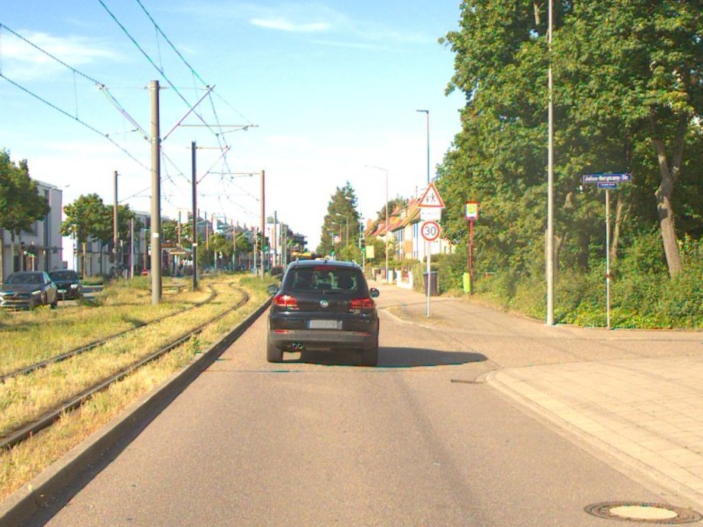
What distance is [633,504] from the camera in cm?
847

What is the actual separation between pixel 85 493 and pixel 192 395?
6.47m

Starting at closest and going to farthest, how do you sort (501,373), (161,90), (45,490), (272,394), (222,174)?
(45,490) < (272,394) < (501,373) < (161,90) < (222,174)

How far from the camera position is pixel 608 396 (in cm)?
1463

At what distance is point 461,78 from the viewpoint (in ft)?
141

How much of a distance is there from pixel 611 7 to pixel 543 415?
17826 millimetres

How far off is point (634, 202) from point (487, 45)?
7544 mm

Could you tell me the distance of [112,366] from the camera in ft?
58.9

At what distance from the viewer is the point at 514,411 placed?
1404 centimetres

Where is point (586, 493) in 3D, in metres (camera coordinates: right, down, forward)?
(1.69, 1.58, 8.77)

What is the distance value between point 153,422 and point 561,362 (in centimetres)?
1001

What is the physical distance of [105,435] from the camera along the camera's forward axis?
33.8 feet

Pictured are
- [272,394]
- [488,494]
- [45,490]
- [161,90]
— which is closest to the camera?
[45,490]

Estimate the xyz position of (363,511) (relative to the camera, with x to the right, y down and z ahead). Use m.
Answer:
(0.08, 1.54, 7.92)

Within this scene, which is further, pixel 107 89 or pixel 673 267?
pixel 107 89

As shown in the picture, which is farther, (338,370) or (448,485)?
(338,370)

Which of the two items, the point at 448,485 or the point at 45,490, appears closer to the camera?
the point at 45,490

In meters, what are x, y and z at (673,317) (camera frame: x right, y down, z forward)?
(8.21, 1.30, 31.02)

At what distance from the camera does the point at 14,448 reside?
9.93m

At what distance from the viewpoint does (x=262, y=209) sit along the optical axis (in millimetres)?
78657

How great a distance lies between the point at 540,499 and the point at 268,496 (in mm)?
1902

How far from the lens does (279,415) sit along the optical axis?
1306cm

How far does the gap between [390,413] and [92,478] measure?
520 centimetres
